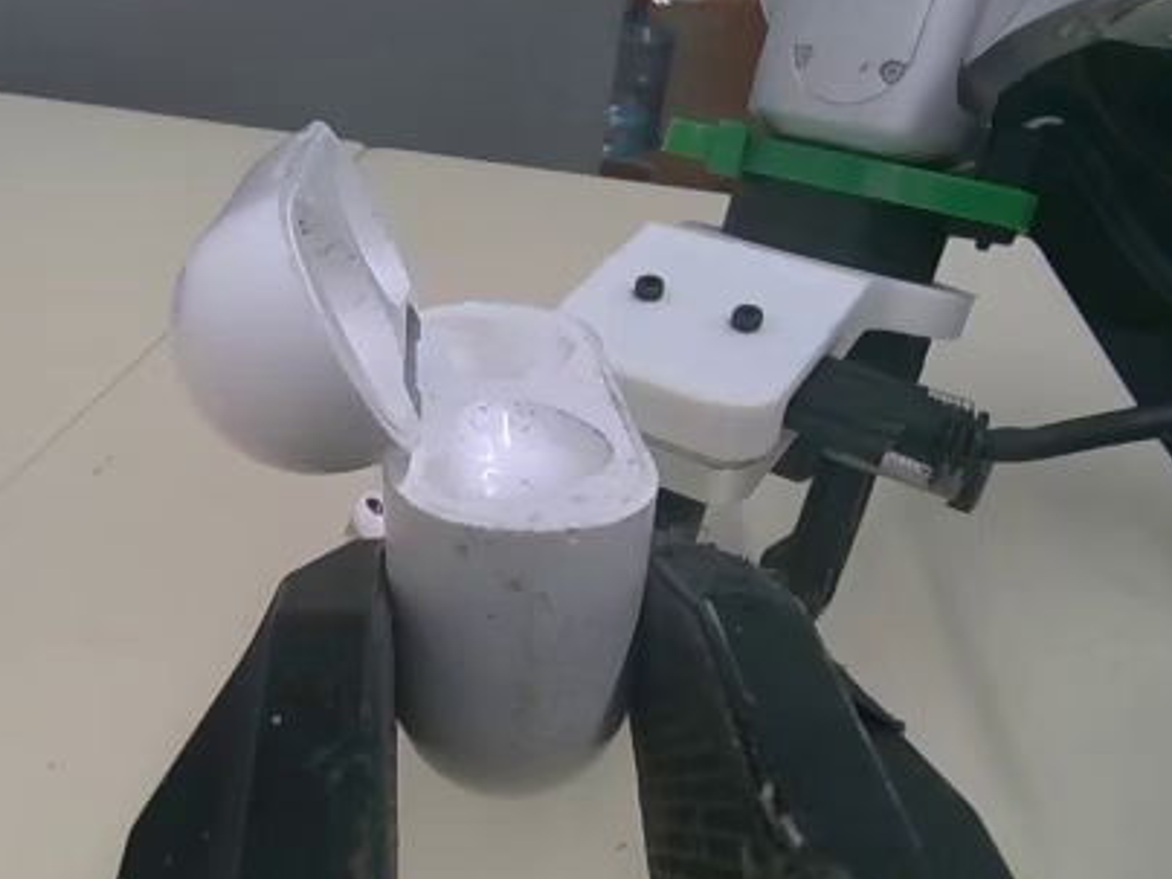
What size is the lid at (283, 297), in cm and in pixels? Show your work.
Real span ≈ 2.3 cm
Endpoints: (239, 190), (355, 469)
Span in the image = √((355 - 239)² + (469 - 190)²) = 302 px
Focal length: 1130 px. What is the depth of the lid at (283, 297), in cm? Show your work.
Depth = focal length × real span / span in the image = 1130 × 2.3 / 302 = 8.6 cm
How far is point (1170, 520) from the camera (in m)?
0.354
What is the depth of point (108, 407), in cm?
37.0
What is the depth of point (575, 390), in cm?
9.2
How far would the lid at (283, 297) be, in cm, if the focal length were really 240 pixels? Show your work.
Depth = focal length × real span / span in the image = 240 × 2.3 / 302 = 1.8 cm
